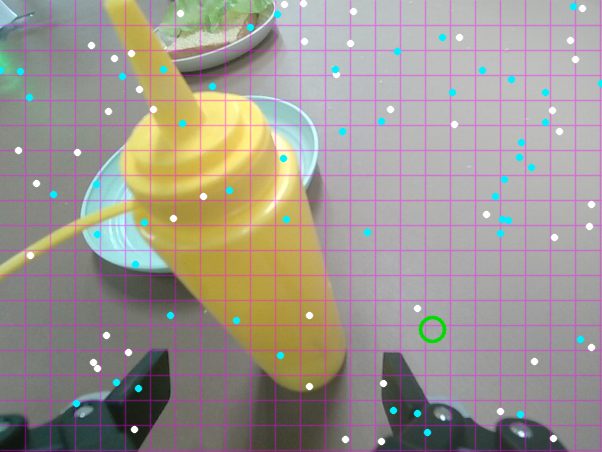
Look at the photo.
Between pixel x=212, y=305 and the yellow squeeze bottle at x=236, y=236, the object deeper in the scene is pixel x=212, y=305.
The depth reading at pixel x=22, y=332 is 257 mm.
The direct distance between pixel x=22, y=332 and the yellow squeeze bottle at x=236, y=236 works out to 264 mm.
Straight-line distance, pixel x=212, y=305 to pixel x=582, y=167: 261 mm.
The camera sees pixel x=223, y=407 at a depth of 193 mm.
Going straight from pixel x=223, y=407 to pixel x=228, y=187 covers 156 mm.
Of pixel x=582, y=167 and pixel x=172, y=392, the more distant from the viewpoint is pixel x=582, y=167.
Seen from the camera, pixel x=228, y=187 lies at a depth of 80 mm.
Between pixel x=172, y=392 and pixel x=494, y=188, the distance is 240 mm.
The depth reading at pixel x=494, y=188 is 247 mm.
